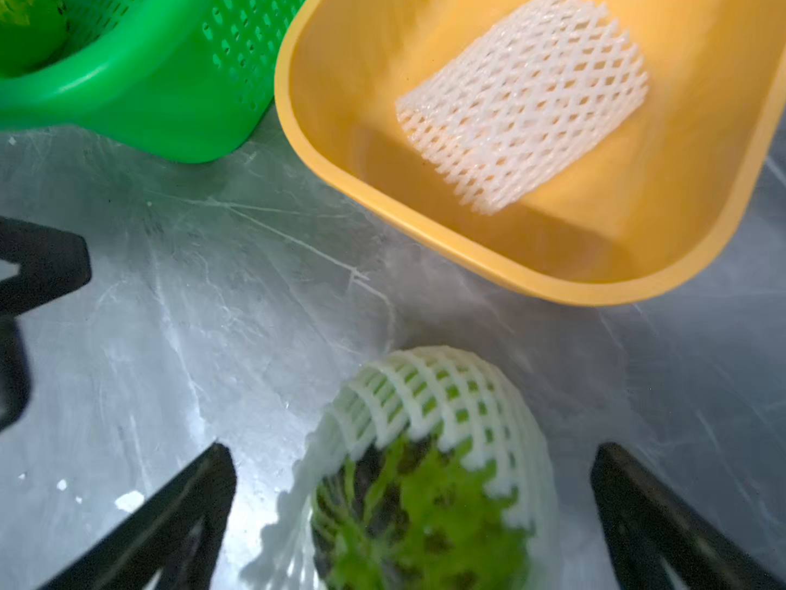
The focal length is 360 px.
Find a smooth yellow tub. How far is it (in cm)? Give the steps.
Location: (570, 287)
Opposite edges: (280, 122), (779, 122)
Size in pixels = 779 - 280 = 499 px
Physical size ≈ 16.0 cm
Distance = focal length × physical size / size in pixels = 360 × 16.0 / 499 = 11.5 cm
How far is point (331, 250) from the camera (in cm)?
18.5
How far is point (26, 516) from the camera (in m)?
0.17
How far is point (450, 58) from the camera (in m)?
0.20
